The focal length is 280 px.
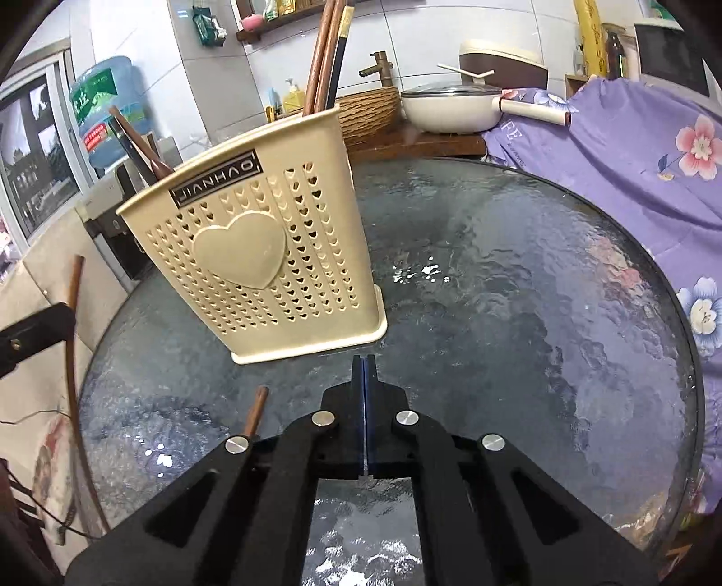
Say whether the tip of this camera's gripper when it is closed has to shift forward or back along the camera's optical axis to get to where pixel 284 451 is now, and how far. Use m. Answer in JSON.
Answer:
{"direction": "back", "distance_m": 0.067}

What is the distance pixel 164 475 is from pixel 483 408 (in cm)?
24.4

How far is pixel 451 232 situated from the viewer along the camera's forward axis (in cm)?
29.0

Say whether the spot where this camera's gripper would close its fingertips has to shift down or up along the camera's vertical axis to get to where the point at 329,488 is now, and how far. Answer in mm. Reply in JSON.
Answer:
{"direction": "down", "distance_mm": 78}

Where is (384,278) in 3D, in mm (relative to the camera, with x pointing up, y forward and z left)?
(11, 257, -22)

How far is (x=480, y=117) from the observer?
1.753 ft

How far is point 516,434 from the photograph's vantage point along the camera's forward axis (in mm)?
127

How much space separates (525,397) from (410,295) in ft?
0.41

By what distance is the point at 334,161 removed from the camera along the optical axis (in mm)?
118

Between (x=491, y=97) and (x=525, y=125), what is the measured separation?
107 millimetres

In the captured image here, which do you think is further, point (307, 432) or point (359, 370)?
point (359, 370)

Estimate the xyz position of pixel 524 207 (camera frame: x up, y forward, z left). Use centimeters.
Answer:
(10.7, 30.0, -21.0)

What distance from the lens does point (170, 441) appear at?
6.53 inches

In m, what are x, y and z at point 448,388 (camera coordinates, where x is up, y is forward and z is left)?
(-0.062, 0.163, -0.056)

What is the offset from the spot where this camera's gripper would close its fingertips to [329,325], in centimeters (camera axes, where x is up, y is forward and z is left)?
(1.2, 6.4, 2.3)

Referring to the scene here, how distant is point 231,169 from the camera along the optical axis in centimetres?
11.1

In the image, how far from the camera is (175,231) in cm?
13.0

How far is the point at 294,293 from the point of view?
17.0 cm

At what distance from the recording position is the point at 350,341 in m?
0.20

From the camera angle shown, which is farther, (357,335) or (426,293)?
(426,293)

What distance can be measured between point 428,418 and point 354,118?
0.74 metres

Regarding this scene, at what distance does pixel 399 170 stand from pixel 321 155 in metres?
0.41

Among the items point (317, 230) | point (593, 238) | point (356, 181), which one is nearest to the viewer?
point (317, 230)

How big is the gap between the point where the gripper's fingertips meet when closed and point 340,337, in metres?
0.08

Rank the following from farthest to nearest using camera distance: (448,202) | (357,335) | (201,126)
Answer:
(201,126) → (448,202) → (357,335)

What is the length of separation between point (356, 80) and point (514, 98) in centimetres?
64.4

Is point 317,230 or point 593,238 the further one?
point 593,238
